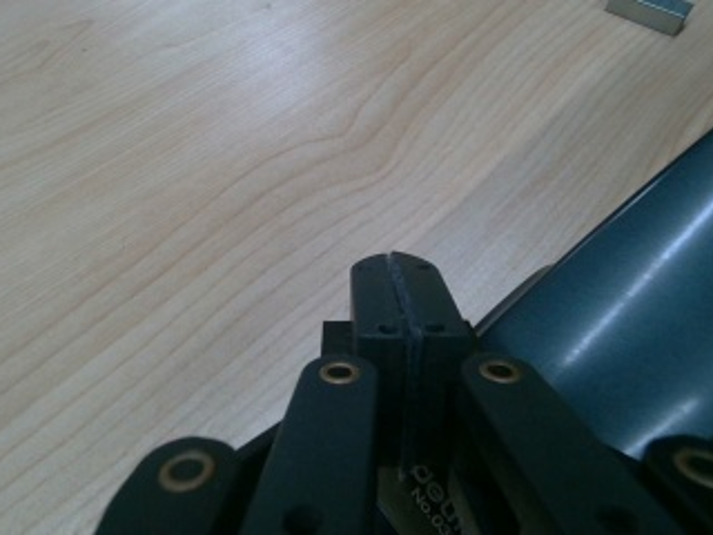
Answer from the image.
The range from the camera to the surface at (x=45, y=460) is 5.8 inches.
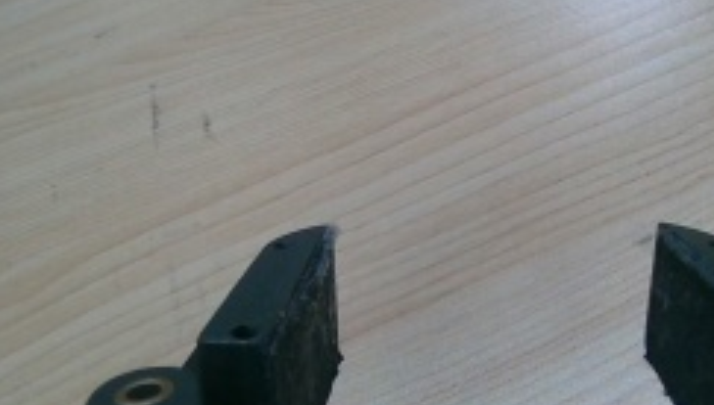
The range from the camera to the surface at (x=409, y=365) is 7.0 inches.
